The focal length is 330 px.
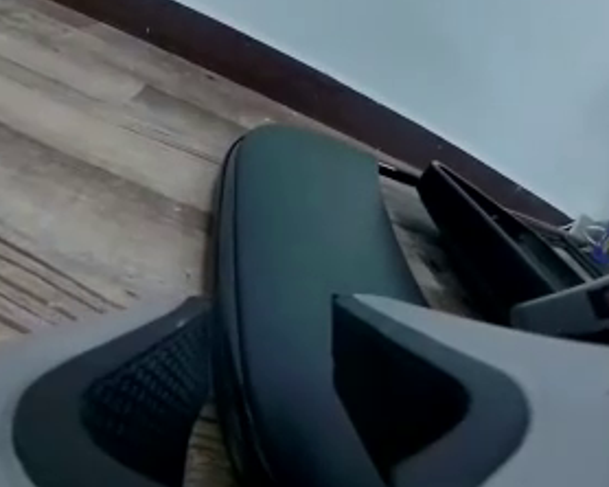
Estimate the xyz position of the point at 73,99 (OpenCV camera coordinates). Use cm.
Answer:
(-21.3, -11.9, 24.1)

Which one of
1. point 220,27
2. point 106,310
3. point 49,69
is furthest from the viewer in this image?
point 220,27

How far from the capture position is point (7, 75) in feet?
0.67

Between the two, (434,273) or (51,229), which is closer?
(51,229)

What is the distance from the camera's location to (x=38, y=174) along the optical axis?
17.1 cm

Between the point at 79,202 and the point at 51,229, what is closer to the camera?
the point at 51,229

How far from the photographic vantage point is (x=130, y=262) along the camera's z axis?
17.3cm

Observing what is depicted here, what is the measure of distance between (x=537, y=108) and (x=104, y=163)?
869 mm

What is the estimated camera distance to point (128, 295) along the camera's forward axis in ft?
0.53

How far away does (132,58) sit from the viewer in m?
0.38

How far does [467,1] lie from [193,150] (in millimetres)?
588

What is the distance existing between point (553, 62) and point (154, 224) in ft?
2.82

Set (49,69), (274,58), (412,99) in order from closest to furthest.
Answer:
(49,69), (274,58), (412,99)

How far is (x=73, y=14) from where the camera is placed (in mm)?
385

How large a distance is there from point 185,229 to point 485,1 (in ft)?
2.23

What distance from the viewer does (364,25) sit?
0.49 metres

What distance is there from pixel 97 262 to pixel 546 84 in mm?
892

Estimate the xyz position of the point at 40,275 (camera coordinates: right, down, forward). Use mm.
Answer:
(-124, 23, 137)

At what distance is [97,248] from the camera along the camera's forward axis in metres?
0.17

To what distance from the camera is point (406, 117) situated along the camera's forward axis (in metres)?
0.62

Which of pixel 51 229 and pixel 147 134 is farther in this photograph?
pixel 147 134

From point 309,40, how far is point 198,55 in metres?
0.20

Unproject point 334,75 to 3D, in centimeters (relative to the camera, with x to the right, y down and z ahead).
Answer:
(5.9, -30.3, 55.1)
